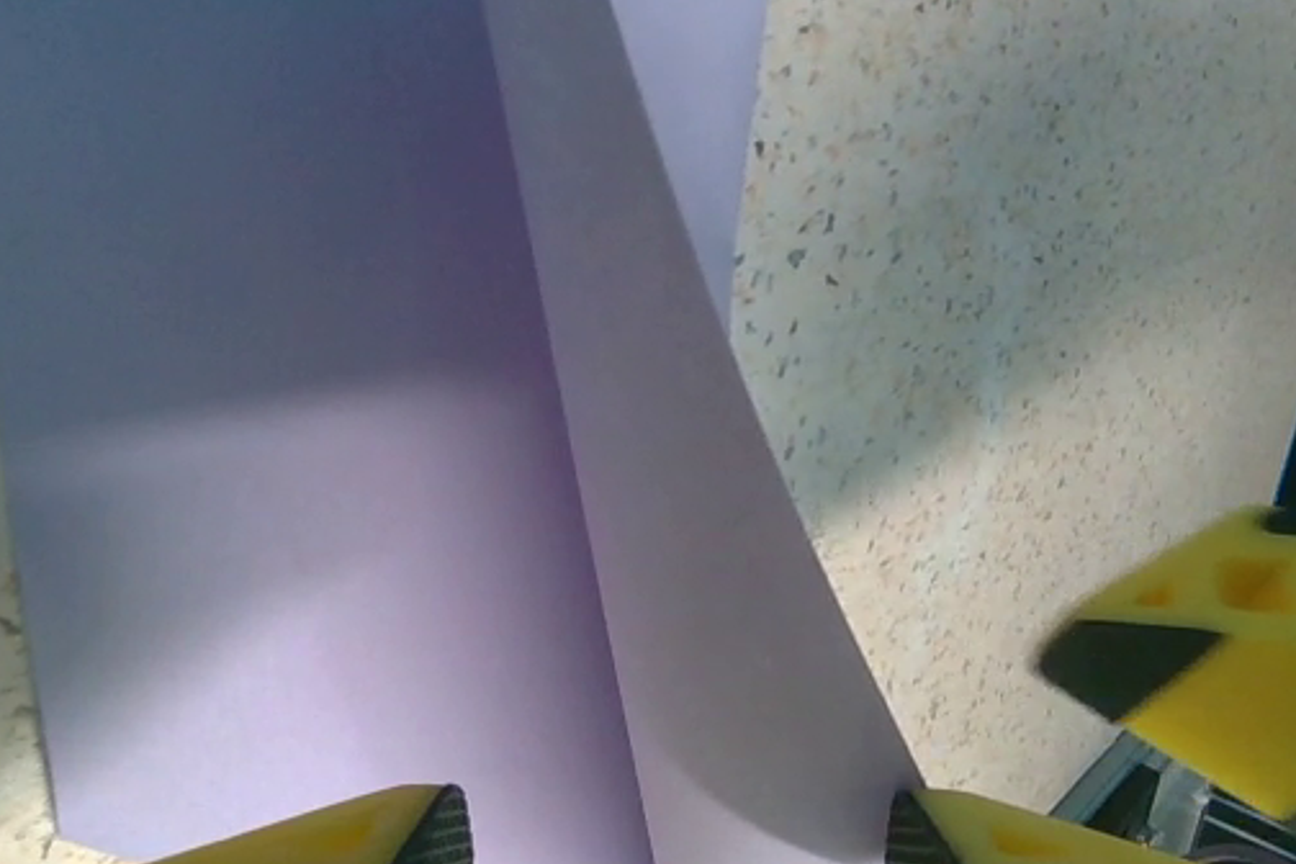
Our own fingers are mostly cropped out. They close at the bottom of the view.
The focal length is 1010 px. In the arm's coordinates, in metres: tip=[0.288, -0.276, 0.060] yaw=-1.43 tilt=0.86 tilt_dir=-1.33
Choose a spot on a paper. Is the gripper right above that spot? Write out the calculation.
Paper: at (351, 147)
Spot straight below the gripper: (651, 820)
Gap right in the picture ≈ 0.001 m
Gap up in the picture ≈ 0.059 m
Picture right, in the arm's axes = (cos(yaw), sin(yaw)) = (cos(-1.43), sin(-1.43)) = (0.140, -0.990)
Picture up, in the arm's axes = (-sin(yaw), cos(yaw)) = (0.990, 0.140)
Move = gap right × picture right + gap up × picture up = 0.001 × (0.140, -0.990) + 0.059 × (0.990, 0.140) = (0.059, 0.007) m
Target = tip + move = (0.288, -0.276) + (0.059, 0.007) = (0.347, -0.269) m
Distance to move = √(0.059² + 0.007²) = 0.059 m
Lined up (within 0.02 m)? 0.059 ≥ 0.02, so no
